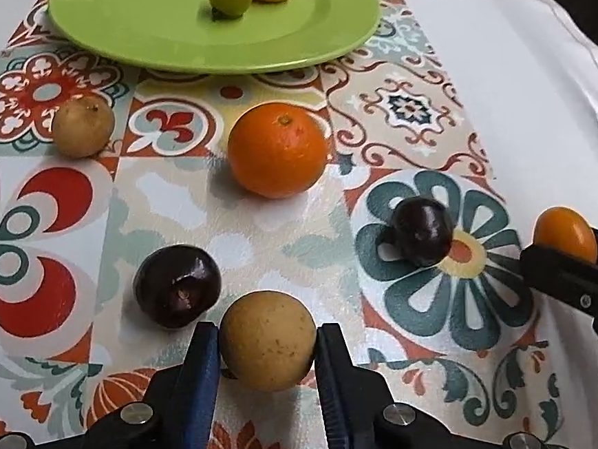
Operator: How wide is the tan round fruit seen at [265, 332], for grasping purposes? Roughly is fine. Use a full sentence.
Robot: Side to side, the width of the tan round fruit seen at [265, 332] is about 1 inch.
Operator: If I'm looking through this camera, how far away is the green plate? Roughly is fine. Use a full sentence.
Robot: The distance between the lens and the green plate is 9 inches.
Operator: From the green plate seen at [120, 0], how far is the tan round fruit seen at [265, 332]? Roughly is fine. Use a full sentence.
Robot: The Euclidean distance from the green plate seen at [120, 0] to the tan round fruit seen at [265, 332] measures 9 inches.
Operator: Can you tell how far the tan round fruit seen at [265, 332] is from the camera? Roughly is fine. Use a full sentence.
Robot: In this image, the depth of the tan round fruit seen at [265, 332] is roughly 4 inches.
